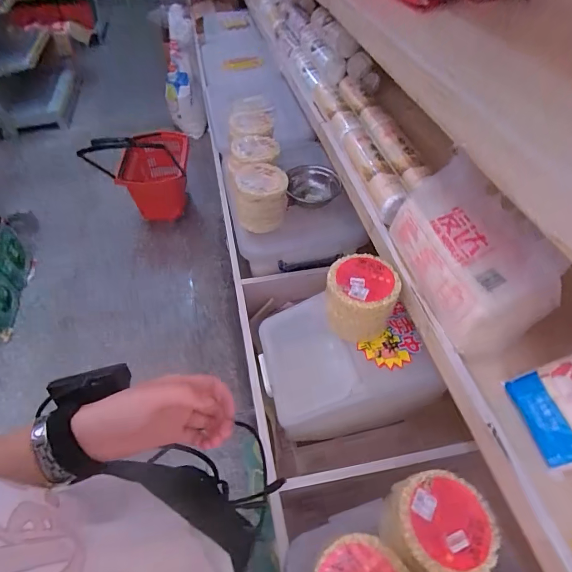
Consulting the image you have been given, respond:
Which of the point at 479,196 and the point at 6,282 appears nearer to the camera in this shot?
the point at 479,196

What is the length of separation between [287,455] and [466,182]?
0.623 m

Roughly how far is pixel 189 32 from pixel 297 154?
1607 mm

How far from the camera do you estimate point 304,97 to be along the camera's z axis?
109.9cm

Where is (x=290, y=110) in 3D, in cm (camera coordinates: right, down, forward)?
(1.2, -59.4, 122.9)

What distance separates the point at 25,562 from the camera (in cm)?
17.6

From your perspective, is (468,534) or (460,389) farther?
(460,389)

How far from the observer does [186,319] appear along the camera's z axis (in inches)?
76.92

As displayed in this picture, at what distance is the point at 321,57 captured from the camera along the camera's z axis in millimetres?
999

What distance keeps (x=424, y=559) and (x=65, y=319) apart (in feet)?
6.072

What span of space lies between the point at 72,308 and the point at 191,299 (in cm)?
59.6

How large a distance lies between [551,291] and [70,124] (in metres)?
2.804

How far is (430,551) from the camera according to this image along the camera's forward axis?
42.7 cm

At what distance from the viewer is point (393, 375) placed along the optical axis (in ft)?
2.008

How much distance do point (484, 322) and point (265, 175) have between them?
1.744 feet

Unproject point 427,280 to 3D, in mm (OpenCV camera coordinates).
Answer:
(210, -8, 551)

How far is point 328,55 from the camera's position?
96.8 centimetres

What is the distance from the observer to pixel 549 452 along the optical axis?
0.435 m

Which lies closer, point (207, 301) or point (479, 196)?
point (479, 196)

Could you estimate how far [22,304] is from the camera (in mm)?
1638

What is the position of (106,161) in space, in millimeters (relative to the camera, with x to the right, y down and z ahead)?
(-729, -506, 1444)

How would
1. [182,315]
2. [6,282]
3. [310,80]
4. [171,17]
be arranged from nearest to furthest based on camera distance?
[310,80]
[6,282]
[182,315]
[171,17]

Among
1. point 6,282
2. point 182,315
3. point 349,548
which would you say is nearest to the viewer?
point 349,548
